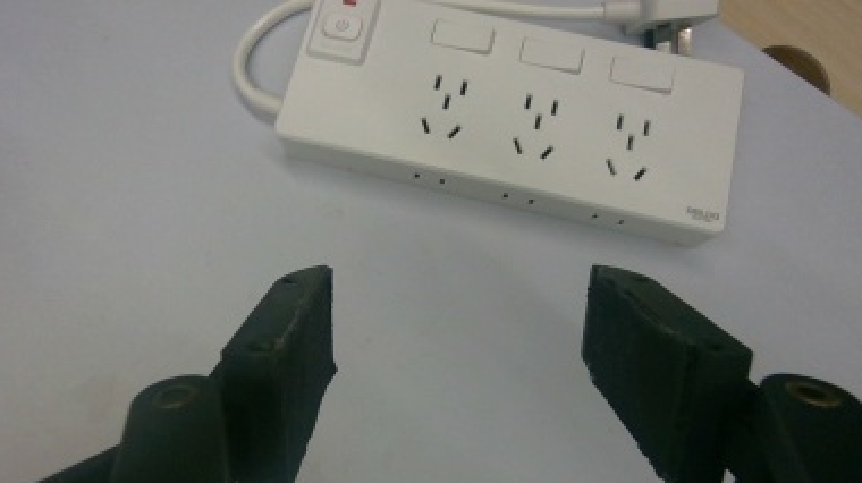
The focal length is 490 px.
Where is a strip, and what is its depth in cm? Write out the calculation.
Position in the image: (525, 116)
Opposite edges: (275, 122), (738, 122)
Apparent size = 738 − 275 = 463 px
Physical size ≈ 21.7 cm
Depth = focal length × physical size ÷ apparent size = 490 × 21.7 ÷ 463 = 23.0 cm
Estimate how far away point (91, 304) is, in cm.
24.0
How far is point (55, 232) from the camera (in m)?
0.25
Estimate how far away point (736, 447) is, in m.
0.07
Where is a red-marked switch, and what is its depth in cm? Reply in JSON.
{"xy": [339, 26], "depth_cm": 23.9}
